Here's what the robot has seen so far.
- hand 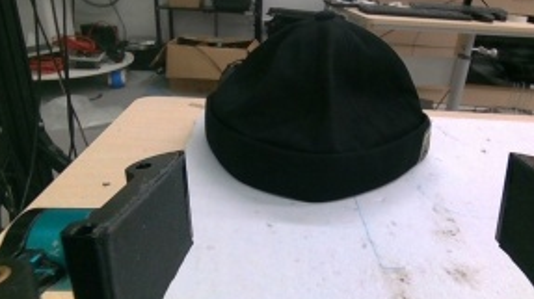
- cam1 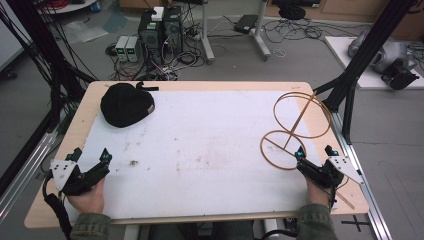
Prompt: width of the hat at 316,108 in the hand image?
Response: 17.7 centimeters

